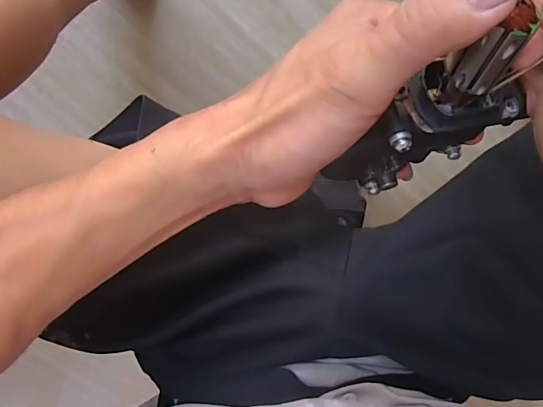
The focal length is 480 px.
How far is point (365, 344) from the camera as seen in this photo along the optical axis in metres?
0.35

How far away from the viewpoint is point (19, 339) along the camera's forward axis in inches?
8.13

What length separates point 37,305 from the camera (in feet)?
0.66

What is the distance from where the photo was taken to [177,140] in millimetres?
187

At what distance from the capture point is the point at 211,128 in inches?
7.28

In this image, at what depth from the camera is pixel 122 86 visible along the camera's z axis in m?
0.62

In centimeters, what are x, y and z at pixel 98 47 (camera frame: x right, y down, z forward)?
(-22.7, -20.7, 57.7)

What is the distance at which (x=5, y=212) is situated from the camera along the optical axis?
196mm

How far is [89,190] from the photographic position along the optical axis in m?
0.19

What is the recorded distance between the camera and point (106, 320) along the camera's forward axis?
33.6 cm
